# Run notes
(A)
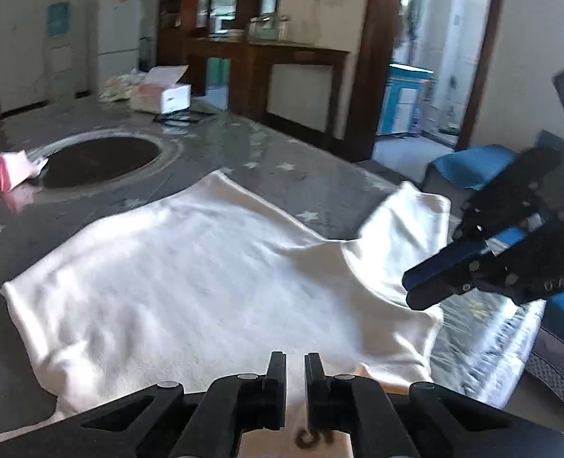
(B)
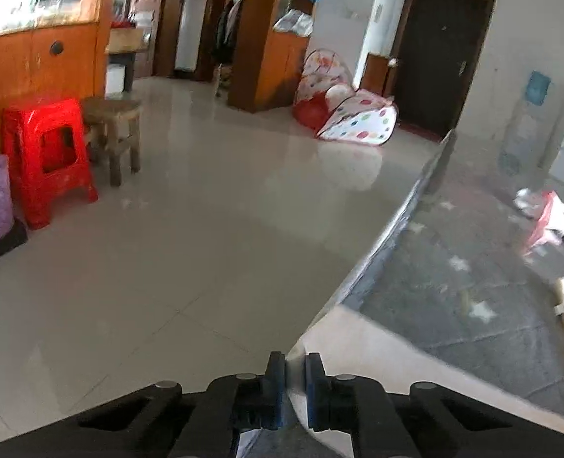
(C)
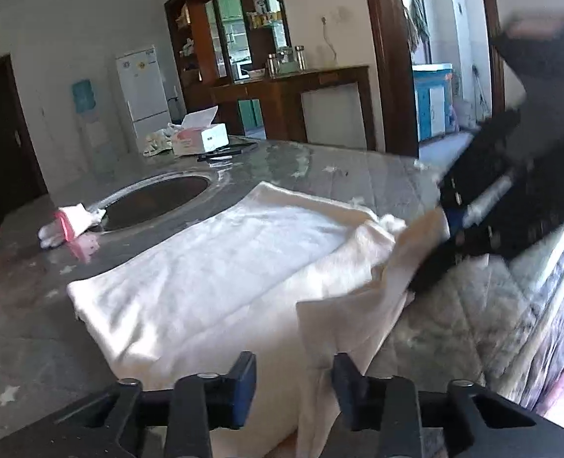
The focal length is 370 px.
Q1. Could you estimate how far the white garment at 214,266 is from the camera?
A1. About 0.33 metres.

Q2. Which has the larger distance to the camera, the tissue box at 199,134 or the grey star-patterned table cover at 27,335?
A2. The tissue box.

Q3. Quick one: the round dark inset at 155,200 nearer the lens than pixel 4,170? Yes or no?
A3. Yes.

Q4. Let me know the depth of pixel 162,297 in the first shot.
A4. About 0.27 metres.

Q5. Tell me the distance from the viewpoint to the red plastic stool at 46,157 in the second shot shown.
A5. About 1.27 metres.

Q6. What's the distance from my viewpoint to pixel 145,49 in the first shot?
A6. About 3.83 metres.

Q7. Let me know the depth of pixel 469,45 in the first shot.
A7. About 3.32 metres.

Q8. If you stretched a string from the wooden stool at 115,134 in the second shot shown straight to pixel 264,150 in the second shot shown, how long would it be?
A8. About 1.13 metres.

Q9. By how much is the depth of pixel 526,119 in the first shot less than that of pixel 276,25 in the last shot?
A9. 1.24 metres.

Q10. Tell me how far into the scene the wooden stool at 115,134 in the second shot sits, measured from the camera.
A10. About 1.58 metres.

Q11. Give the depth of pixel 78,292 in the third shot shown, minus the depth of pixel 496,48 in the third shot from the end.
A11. -1.13 metres.

